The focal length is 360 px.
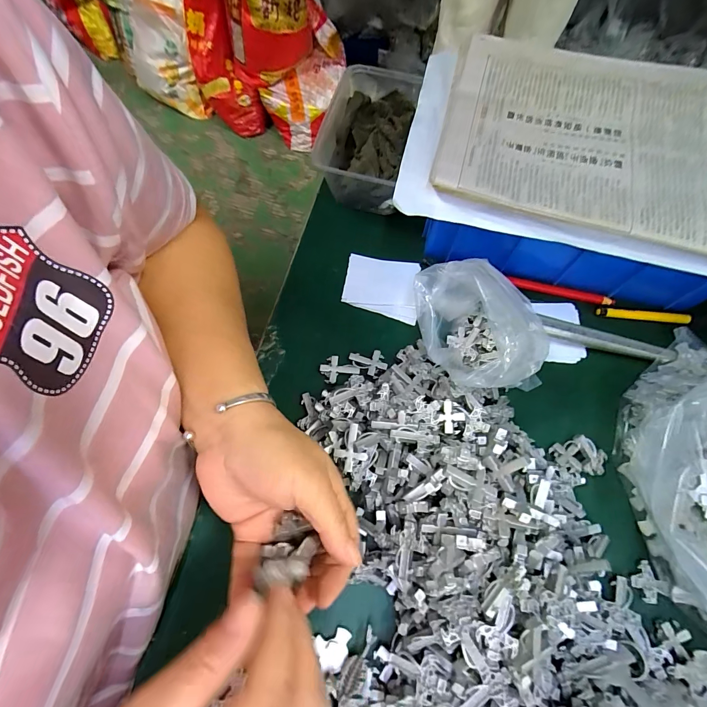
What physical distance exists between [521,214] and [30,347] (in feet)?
1.005

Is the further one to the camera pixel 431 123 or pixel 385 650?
pixel 431 123

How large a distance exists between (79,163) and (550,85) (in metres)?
0.369

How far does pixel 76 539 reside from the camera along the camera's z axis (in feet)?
0.598

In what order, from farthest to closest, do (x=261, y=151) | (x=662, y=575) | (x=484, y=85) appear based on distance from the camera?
(x=261, y=151) > (x=484, y=85) > (x=662, y=575)

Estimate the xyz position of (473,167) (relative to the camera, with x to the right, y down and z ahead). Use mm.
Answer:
(94, -145, 281)

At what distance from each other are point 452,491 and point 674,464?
149 millimetres

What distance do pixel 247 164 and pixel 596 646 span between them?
1.685m

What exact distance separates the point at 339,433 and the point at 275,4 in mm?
1706

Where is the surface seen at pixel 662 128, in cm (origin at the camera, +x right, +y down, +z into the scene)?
(25.7, -18.7, 29.6)

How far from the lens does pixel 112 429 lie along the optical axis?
18.1 cm

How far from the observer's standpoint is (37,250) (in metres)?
0.152

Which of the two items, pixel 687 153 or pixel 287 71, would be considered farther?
pixel 287 71

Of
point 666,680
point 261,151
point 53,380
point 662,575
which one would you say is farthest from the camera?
point 261,151

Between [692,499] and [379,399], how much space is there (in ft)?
0.795

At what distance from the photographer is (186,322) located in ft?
0.815

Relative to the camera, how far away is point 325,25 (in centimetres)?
154.3

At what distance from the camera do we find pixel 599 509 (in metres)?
0.284

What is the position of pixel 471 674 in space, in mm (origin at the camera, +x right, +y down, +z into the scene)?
(72, 195, 218)

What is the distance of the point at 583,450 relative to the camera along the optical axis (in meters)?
0.293

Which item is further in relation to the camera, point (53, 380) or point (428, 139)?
point (428, 139)

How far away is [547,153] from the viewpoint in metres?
0.293

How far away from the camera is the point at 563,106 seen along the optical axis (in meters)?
0.310
